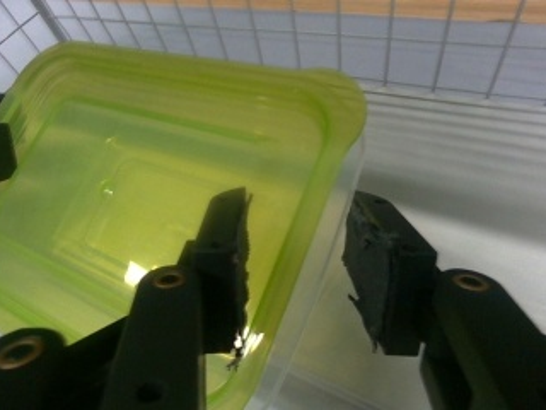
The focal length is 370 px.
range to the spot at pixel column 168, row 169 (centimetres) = 14.9
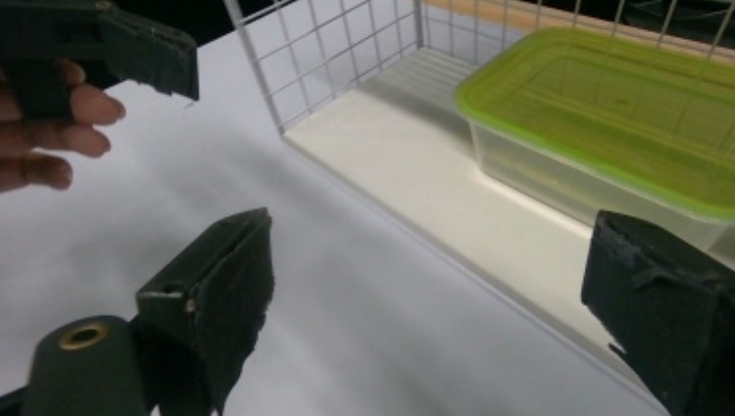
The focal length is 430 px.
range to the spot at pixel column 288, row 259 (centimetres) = 25.6
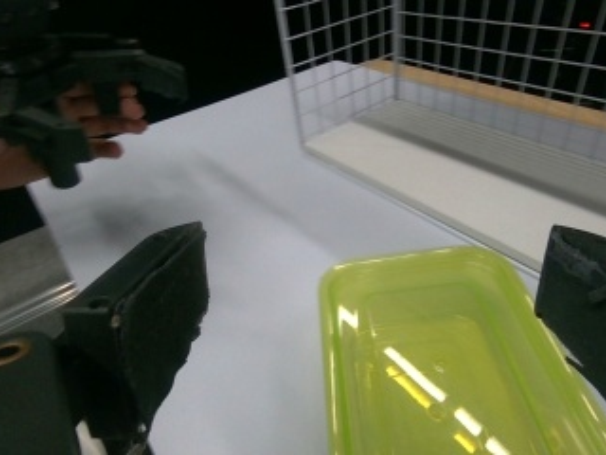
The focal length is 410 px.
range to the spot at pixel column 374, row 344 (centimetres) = 24.4
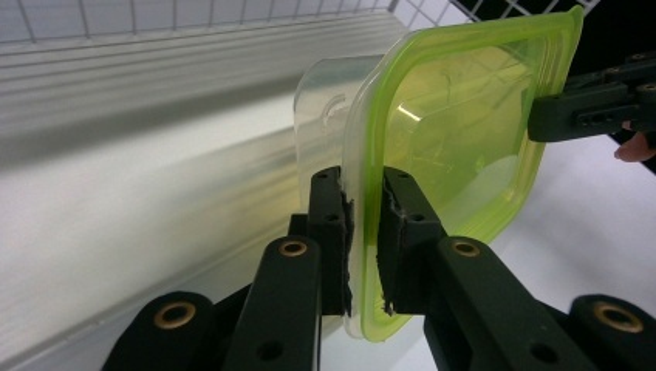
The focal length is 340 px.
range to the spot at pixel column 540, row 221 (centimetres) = 26.7
